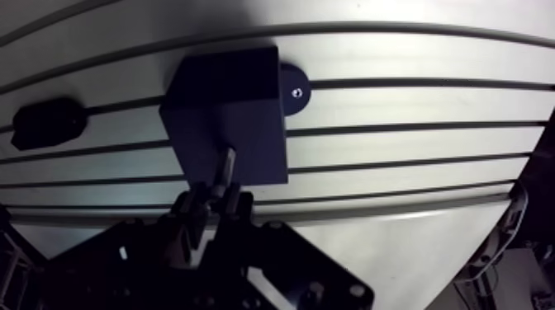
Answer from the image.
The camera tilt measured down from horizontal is 46 deg.
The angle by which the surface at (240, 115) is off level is 2 deg.
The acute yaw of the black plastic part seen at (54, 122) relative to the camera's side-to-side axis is 4 deg.
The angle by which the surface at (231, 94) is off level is 88 deg.
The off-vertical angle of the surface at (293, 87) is 65 deg.
